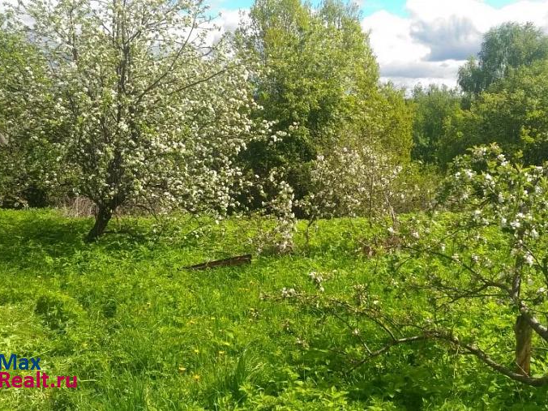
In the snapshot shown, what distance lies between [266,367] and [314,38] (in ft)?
59.4

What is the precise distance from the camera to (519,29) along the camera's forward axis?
143 feet

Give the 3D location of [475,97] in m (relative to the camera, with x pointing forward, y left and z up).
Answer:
(46.45, -20.24, 10.83)

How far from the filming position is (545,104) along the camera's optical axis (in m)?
24.0

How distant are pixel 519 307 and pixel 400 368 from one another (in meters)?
1.37

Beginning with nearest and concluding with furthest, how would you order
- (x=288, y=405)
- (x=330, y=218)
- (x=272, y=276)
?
(x=288, y=405)
(x=272, y=276)
(x=330, y=218)

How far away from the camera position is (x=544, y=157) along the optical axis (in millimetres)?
22083

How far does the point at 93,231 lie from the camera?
1056 cm

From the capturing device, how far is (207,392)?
431 centimetres

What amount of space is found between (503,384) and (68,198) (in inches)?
530

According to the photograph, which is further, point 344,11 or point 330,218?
point 344,11

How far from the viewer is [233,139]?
10700mm

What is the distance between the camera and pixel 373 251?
904cm

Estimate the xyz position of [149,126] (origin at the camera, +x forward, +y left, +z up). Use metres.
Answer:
(9.71, 2.55, 1.61)

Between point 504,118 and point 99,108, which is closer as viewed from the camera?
point 99,108

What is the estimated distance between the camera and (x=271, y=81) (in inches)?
781

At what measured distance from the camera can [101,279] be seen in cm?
791

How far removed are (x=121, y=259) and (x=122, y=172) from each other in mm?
1841

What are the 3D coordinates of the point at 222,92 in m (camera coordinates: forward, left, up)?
(10.65, 1.16, 2.57)

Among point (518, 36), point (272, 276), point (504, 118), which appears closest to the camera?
point (272, 276)

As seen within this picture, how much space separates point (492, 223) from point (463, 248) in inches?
23.1

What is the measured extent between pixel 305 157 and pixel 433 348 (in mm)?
15319

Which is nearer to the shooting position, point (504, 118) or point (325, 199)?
point (325, 199)
